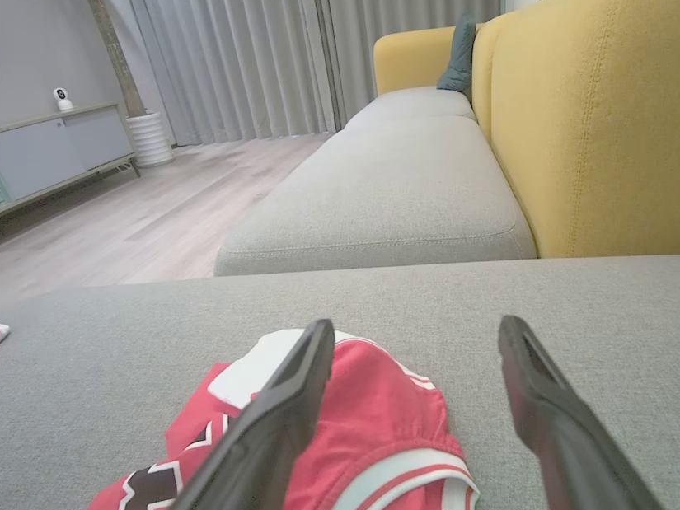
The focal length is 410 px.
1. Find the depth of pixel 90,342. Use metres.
0.448 m.
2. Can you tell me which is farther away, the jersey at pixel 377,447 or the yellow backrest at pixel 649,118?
The yellow backrest.
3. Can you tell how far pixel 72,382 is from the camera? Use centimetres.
38.6 cm.
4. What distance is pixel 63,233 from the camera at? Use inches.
89.2 in.
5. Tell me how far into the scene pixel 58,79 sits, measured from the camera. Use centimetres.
308.4 cm.
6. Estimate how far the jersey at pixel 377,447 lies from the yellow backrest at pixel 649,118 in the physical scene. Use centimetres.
50.4 cm.
